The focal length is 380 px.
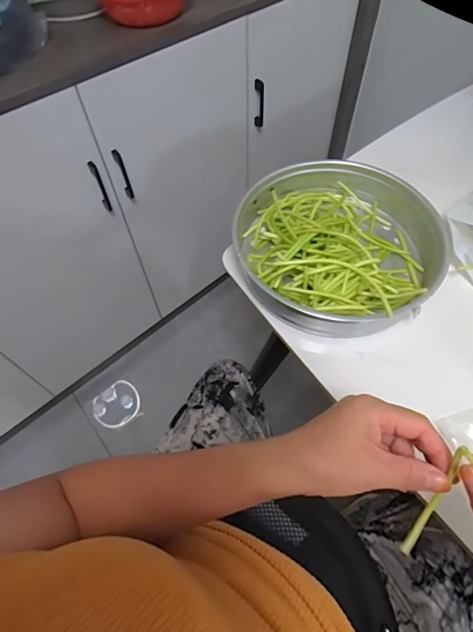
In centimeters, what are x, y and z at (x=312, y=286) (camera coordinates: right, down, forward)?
(9.0, -3.8, 45.5)

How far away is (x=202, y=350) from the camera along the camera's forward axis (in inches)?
52.58

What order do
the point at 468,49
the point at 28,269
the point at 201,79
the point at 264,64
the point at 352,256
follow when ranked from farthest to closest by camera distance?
the point at 468,49 > the point at 28,269 > the point at 264,64 > the point at 201,79 > the point at 352,256

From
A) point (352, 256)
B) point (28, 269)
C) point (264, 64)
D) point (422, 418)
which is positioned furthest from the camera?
point (28, 269)

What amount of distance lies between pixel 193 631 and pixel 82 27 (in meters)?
0.849

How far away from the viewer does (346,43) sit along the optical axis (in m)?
0.932

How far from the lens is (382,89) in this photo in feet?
3.639

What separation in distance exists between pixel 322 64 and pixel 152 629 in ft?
3.667

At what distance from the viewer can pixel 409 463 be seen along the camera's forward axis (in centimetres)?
28.8

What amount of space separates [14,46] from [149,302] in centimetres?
71.6

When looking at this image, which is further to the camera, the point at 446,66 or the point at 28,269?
the point at 446,66

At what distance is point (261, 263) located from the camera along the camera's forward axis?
0.515 m

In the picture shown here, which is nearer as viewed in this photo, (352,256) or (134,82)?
(352,256)

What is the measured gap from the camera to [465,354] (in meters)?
0.459

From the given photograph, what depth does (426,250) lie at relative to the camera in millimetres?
505

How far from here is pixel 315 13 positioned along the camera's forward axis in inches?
31.53

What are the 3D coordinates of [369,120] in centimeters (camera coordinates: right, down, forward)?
(43.4, -64.3, 118.2)

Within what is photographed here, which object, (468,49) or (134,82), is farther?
(468,49)

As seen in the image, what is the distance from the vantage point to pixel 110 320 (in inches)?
44.49

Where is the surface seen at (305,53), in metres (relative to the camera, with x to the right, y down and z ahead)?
(0.170, -0.648, 0.867)

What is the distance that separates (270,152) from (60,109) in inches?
23.51

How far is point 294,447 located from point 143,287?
0.881 metres

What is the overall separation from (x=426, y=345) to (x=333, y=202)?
24.0 centimetres
